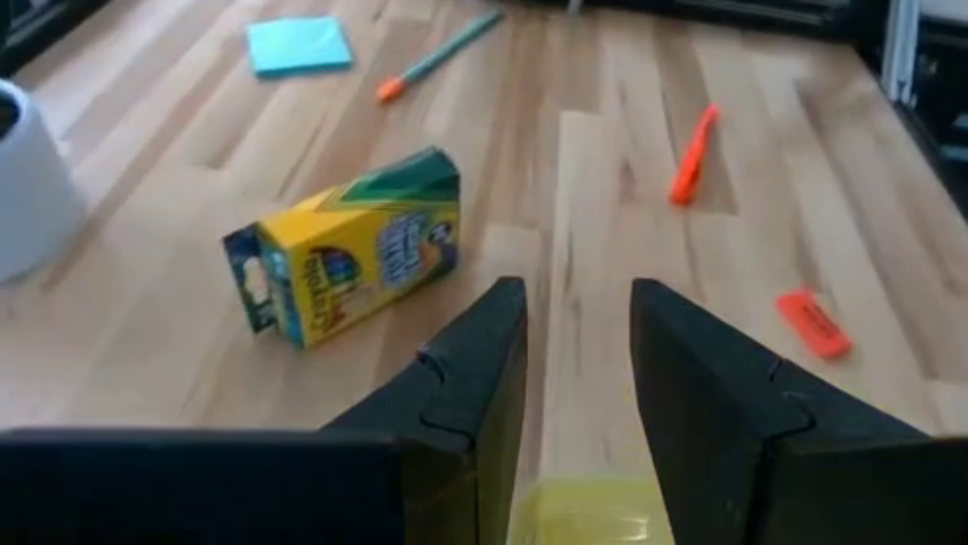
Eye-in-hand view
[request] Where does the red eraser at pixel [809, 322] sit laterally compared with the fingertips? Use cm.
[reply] Right 15.8cm
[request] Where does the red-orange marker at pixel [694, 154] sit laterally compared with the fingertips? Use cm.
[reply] Right 11.4cm
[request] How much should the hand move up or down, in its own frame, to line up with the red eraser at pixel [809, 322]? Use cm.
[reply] Down 14.5cm
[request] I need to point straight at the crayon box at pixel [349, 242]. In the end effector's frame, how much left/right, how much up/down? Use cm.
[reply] Left 9.9cm, down 6.8cm
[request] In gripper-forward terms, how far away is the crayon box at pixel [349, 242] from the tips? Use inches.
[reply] Around 7.2in
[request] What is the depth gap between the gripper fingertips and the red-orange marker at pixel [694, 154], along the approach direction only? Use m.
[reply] Around 0.376m
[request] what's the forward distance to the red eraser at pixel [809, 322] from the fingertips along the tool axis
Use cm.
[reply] Around 23.9cm
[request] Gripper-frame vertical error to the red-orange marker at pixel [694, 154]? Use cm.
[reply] Down 7.8cm
